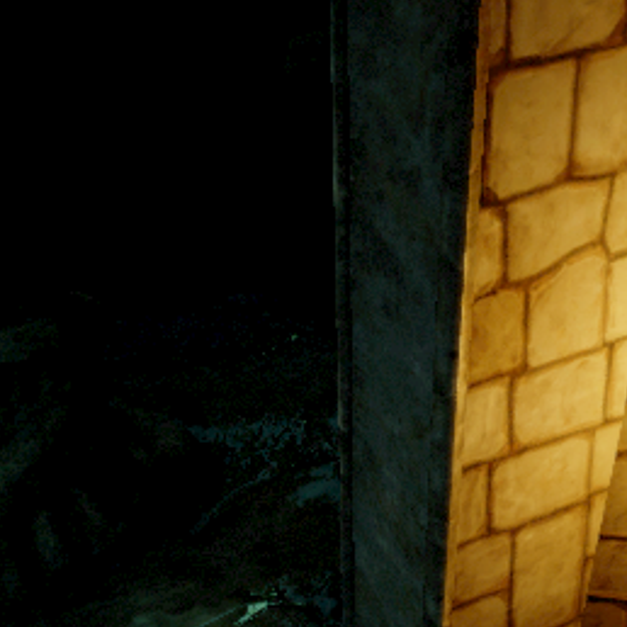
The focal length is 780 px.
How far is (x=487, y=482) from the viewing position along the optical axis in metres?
3.00

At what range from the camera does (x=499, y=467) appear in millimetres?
2992

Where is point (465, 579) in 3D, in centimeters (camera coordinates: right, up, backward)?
(58, -107, -311)

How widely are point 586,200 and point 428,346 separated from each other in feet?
2.18

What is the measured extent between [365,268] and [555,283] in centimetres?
67

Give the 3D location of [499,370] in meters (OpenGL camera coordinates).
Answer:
(0.62, -0.22, -2.84)

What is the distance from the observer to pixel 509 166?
258 centimetres

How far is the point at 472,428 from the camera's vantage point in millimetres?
2878

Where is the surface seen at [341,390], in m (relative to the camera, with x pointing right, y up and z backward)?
(0.10, -0.35, -3.40)

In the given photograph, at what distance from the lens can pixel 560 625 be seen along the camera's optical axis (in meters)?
3.46

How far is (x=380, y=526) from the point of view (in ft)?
11.1

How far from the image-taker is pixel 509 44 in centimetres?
244

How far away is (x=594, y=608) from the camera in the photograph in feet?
11.4

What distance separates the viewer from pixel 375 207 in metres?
2.94
